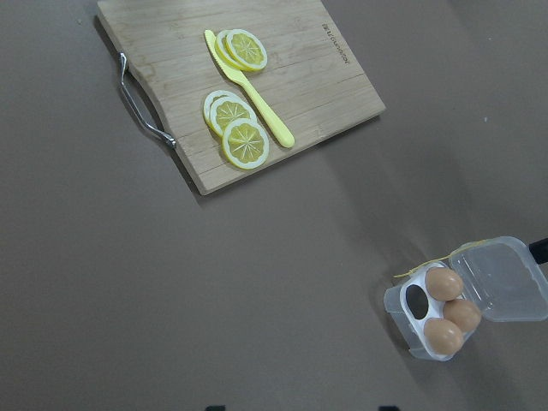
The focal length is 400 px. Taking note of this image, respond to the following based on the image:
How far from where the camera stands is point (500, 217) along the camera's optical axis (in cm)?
68.2

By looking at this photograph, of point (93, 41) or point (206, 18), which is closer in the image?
point (93, 41)

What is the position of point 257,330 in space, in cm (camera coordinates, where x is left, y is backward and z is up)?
(1.8, -41.8, -12.8)

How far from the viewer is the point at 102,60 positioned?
43.2 centimetres

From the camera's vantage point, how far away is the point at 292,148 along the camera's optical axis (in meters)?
0.49

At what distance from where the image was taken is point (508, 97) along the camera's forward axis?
0.83 metres

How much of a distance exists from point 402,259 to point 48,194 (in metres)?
0.43

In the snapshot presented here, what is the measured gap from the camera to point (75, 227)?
1.207ft

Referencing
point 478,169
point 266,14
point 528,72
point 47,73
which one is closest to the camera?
point 47,73

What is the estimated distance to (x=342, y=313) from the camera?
0.47 meters

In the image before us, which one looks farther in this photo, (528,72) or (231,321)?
(528,72)

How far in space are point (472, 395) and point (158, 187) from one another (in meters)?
0.48

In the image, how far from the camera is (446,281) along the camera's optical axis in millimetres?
488

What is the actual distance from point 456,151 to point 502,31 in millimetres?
444

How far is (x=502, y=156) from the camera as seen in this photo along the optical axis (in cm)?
74.6

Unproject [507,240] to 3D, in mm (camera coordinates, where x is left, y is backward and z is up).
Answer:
(-264, -451, -37)

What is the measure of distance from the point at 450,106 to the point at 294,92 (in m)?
0.35

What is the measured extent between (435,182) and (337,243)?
232 mm

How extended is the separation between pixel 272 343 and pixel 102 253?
0.20 meters

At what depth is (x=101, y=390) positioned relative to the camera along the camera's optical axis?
1.105ft

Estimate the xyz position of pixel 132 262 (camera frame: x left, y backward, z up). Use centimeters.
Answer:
(13.6, -38.1, -5.2)

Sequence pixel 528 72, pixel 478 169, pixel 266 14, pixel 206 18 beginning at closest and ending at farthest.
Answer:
1. pixel 206 18
2. pixel 266 14
3. pixel 478 169
4. pixel 528 72

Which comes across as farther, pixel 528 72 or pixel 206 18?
pixel 528 72
